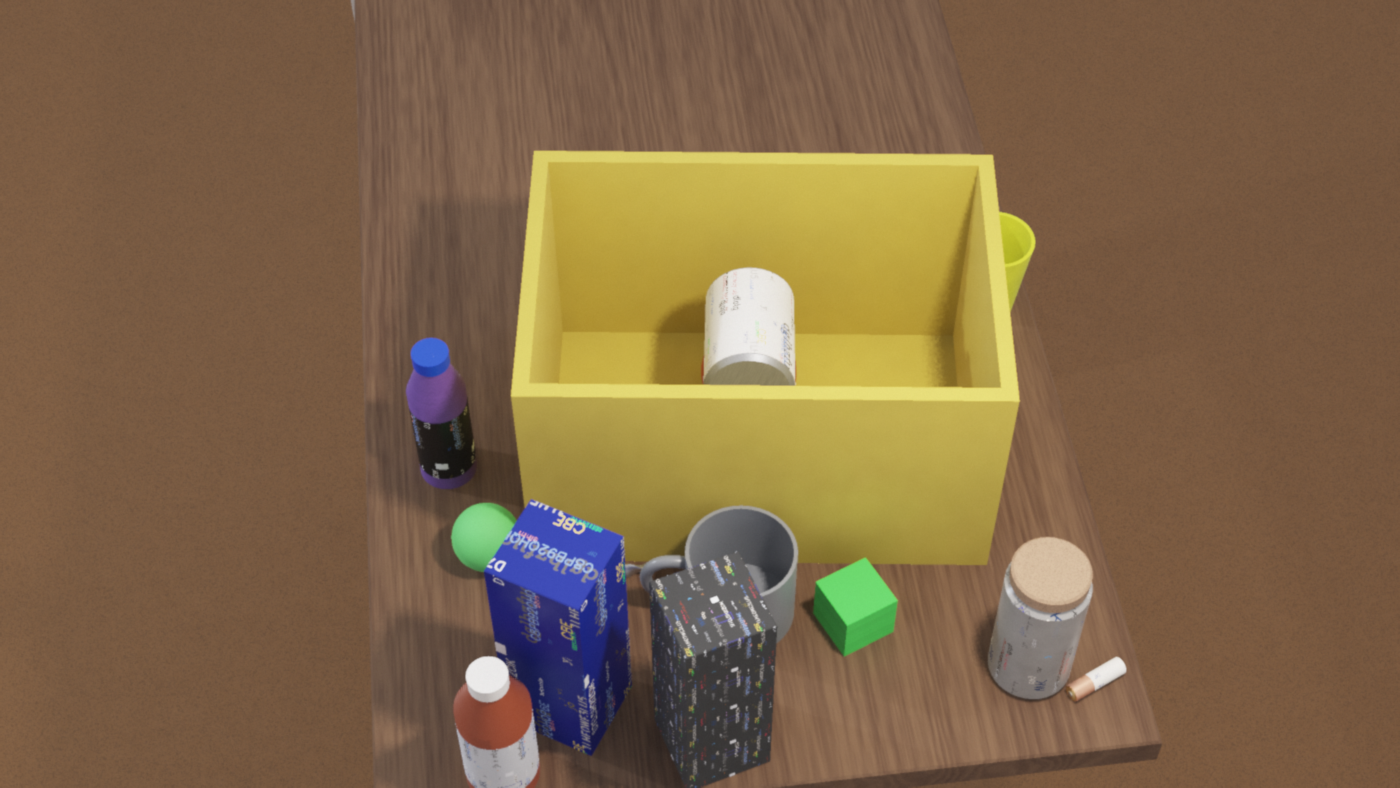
Estimate depth: the jar near [1040, 617]. Measure in meters. Round it. Number only.

1.5

Which one is more distant from the lens: the can near [749, 330] or the surface at [340, 463]?

surface at [340, 463]

Tell me how far into the scene the ball near [481, 534] sits, measured from the camera. Measure in meters. Round it. Number only.

1.6

Between the box near [563, 621] and the surface at [650, 297], which is nearer the lens?

box near [563, 621]

Camera distance of the surface at [927, 307] (meters)? Round it. Number only.

1.8

Give the depth of the surface at [951, 351] relative to the camera. Measure in meters. Round it. Number only.

1.8

